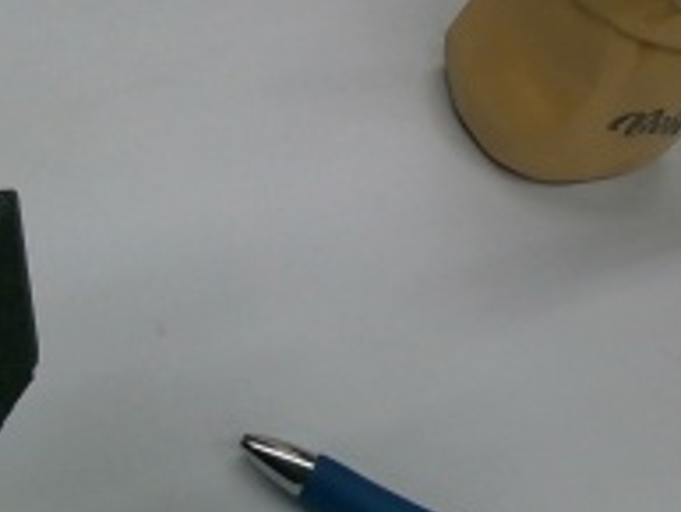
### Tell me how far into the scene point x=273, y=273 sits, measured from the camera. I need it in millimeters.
198 millimeters

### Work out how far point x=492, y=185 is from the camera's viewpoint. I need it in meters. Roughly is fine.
0.23 meters

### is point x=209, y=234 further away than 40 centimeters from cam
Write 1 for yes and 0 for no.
0

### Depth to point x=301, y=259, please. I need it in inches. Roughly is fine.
8 inches

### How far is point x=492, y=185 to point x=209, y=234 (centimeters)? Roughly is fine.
9 centimeters

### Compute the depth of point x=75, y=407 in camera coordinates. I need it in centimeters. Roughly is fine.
17 centimeters

